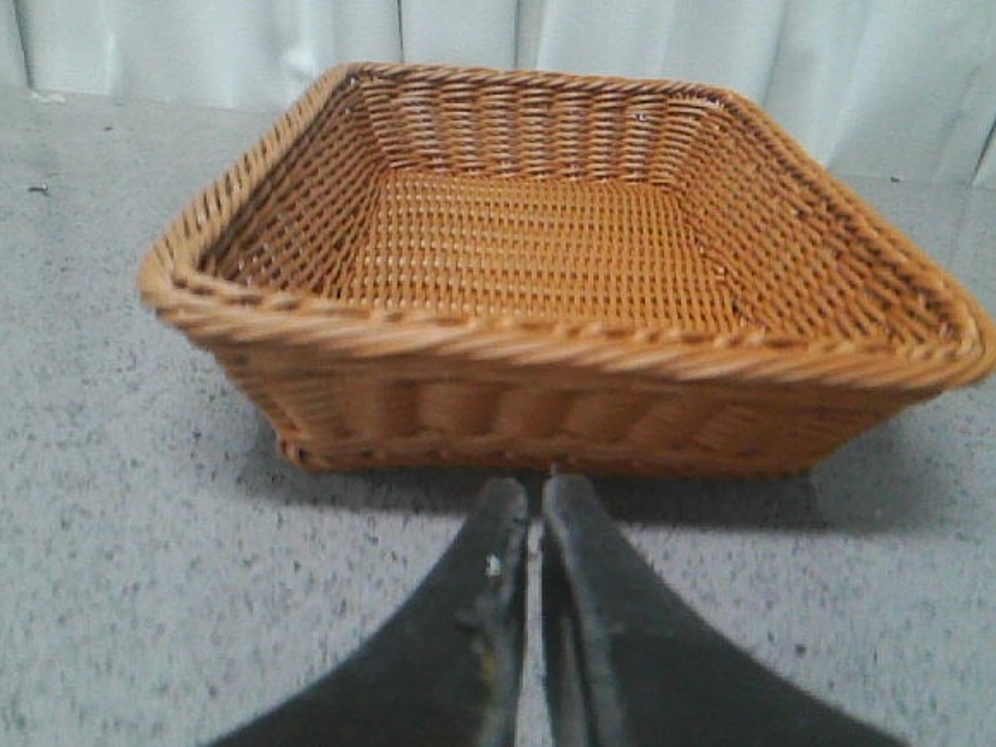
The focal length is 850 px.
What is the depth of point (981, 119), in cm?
60.6
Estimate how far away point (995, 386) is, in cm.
35.6
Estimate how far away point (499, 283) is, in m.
0.369
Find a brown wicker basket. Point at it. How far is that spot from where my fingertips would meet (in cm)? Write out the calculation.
Where the fingertips would meet: at (531, 578), depth ≈ 11.6 cm
Brown wicker basket: at (568, 327), depth ≈ 21.7 cm
Ahead = object depth − fingertip depth = 21.7 − 11.6 = 10.1 cm
Right of the fingertips ≈ 0.9 cm
Down from the fingertips ≈ -3.5 cm
Distance = √(ahead² + right² + down²) = √(10.1² + 0.9² + (-3.5)²) = 10.7 cm
